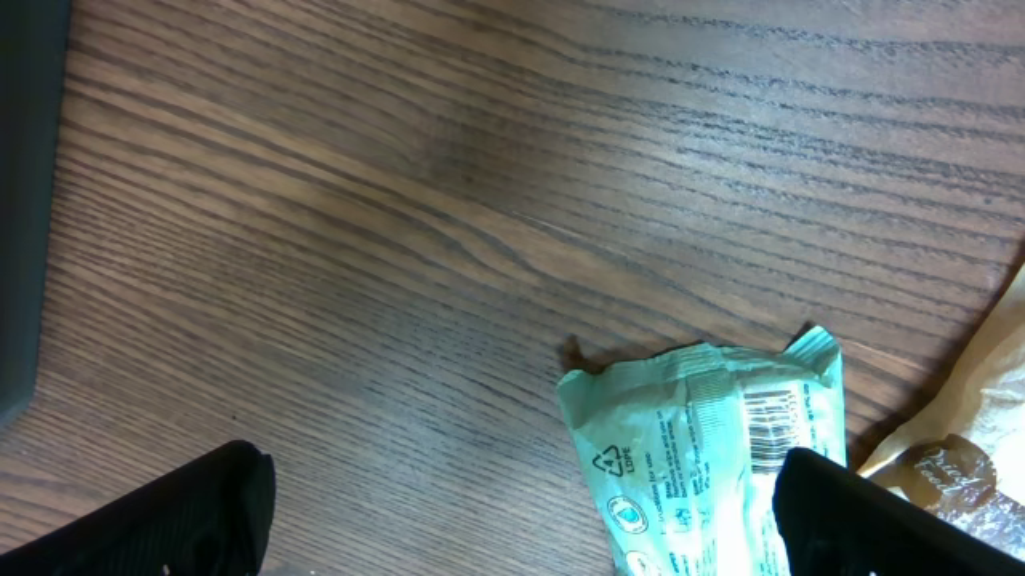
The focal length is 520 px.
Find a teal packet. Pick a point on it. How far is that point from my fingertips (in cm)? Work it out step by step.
Where the fingertips would meet: at (508, 473), depth ≈ 9.5 cm
Teal packet: at (689, 421), depth ≈ 14.6 cm
Ahead = object depth − fingertip depth = 14.6 − 9.5 = 5.1 cm
Right of the fingertips ≈ 5.0 cm
Down from the fingertips ≈ 0.4 cm
Total distance = √(ahead² + right² + down²) = √(5.1² + 5.0² + 0.4²) = 7.2 cm
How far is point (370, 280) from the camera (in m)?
0.168
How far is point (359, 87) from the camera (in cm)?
15.1
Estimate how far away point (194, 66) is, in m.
0.155
